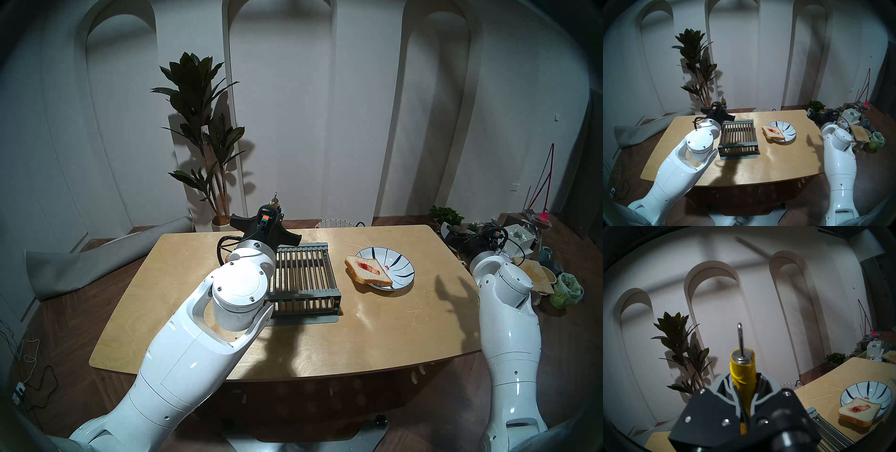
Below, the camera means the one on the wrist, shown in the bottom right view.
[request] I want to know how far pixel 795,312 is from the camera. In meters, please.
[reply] It's 1.941 m away.
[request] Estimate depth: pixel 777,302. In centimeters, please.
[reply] Maybe 166.7 cm.
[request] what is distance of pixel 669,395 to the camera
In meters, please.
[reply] It's about 1.543 m away.
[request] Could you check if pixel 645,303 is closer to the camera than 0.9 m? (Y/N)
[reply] N
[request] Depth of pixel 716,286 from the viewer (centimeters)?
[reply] Looks like 167.4 cm.
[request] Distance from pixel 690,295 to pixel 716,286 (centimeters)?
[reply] Close to 41.3 cm.
